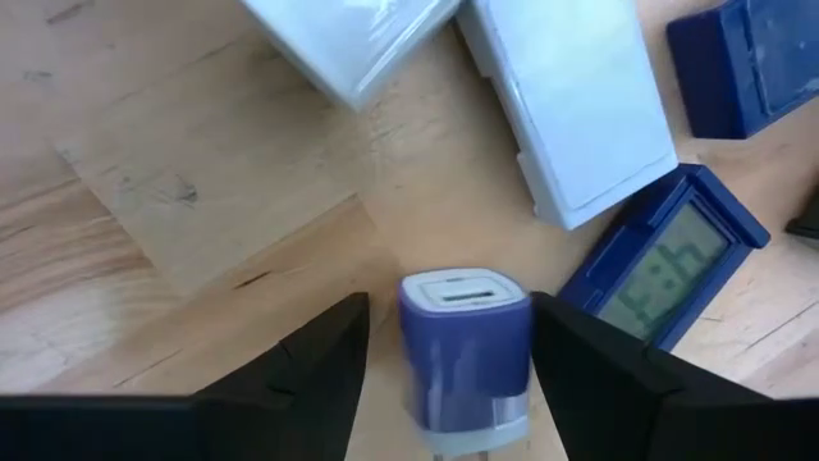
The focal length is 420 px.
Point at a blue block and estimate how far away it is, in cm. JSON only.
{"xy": [755, 63], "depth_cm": 9.9}
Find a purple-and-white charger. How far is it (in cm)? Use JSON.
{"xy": [465, 346], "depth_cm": 8.6}
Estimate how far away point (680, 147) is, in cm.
11.9
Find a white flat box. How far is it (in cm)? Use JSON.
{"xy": [567, 96], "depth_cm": 9.0}
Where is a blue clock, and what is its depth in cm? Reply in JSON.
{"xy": [663, 269], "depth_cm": 11.2}
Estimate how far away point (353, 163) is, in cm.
9.8
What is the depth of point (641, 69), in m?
0.093
